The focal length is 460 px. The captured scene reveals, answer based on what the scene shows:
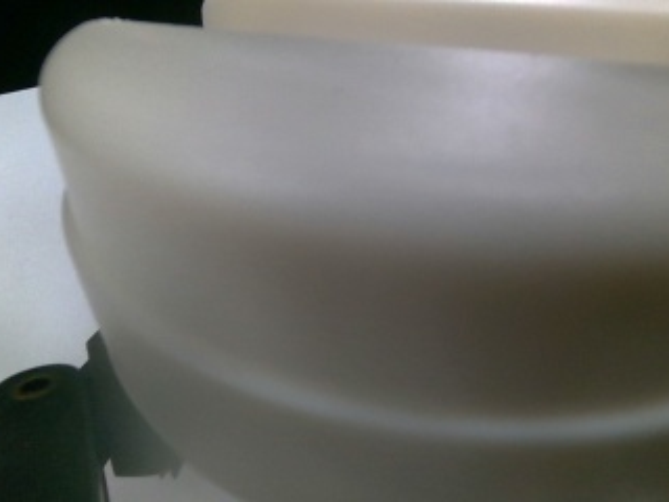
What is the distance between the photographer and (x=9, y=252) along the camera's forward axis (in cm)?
20.8

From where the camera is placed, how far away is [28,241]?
21.4 centimetres

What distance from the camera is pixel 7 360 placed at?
0.524ft

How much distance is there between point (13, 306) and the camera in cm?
18.0

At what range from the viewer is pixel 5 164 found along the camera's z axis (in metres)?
0.276

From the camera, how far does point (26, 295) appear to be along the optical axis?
0.185m

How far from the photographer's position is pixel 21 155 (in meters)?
0.284

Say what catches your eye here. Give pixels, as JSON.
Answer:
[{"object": "box", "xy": [429, 252]}]
